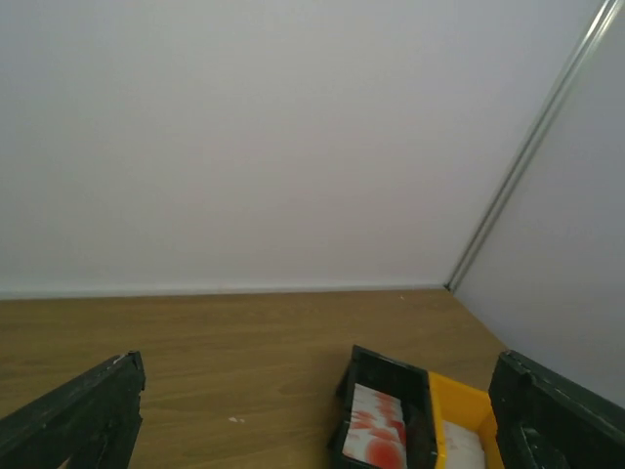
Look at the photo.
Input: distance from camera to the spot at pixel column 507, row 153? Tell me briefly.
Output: 861 millimetres, roughly.
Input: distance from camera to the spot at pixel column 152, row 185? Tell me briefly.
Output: 584 millimetres, roughly.
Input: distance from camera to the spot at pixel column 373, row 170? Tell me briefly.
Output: 735 millimetres, roughly.
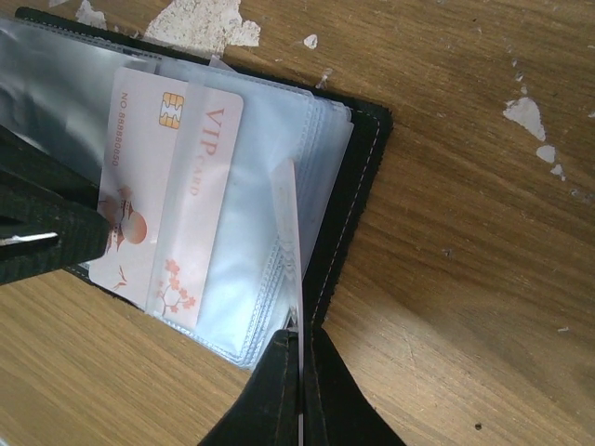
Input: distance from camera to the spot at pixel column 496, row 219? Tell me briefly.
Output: 107 millimetres, roughly.
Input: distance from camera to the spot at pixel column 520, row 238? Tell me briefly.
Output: 106 millimetres, roughly.
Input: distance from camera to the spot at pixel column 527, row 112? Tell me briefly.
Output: 100 millimetres, roughly.
